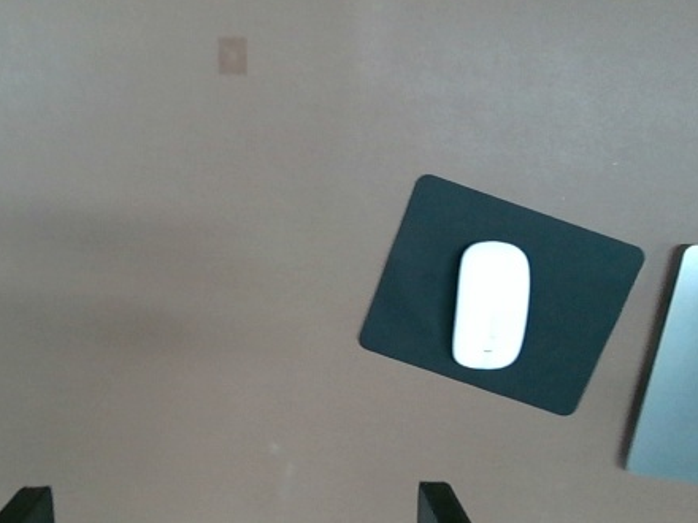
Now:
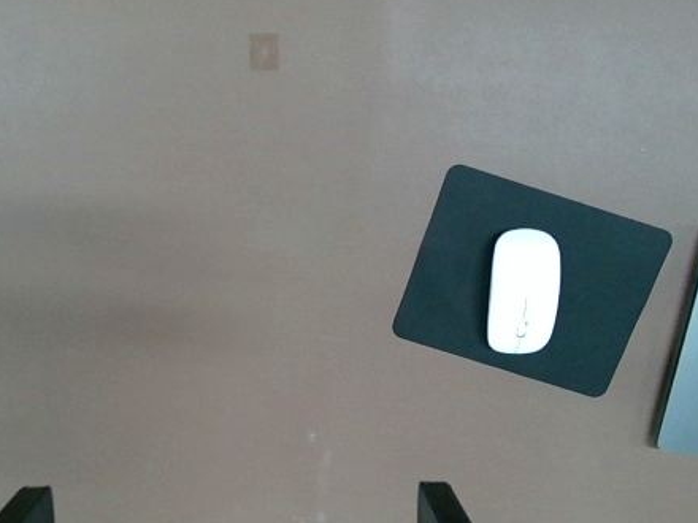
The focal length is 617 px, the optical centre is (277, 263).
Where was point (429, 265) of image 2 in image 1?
[396, 276]
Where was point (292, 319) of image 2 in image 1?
[256, 327]
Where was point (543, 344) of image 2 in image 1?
[511, 360]
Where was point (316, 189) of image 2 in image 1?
[282, 196]
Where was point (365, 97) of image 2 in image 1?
[334, 104]
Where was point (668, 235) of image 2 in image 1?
[640, 252]
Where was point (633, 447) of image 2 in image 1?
[603, 469]
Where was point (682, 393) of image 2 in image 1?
[653, 415]
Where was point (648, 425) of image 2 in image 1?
[617, 446]
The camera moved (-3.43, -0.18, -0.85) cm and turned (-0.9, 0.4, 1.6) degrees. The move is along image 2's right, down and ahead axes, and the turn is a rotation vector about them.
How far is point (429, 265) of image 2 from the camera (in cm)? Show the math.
Same point in image 1: (396, 276)
Lens distortion: small
Corrected for the turn = (396, 276) rotated by (0.9, -0.4, -1.6) degrees = (392, 263)
Disparity in x = 392 - 429 = -37 px
Pixels from centre = 392 - 277 = 115 px
Depth = (focal length * move right - pixels from centre * move ahead) / disparity = (617 * (-3.43) - 115 * (-0.85)) / (-37) = (-2116.31 - (-97.75)) / (-37) = -2018.56 / (-37) = 54.6 cm
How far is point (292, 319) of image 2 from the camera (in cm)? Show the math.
Same point in image 1: (256, 327)
Lens distortion: small
Corrected for the turn = (256, 327) rotated by (0.9, -0.4, -1.6) degrees = (253, 318)
Disparity in x = 253 - 292 = -39 px
Pixels from centre = 253 - 277 = -24 px
Depth = (focal length * move right - pixels from centre * move ahead) / disparity = (617 * (-3.43) - (-24) * (-0.85)) / (-39) = (-2116.31 - 20.4) / (-39) = -2136.71 / (-39) = 54.8 cm
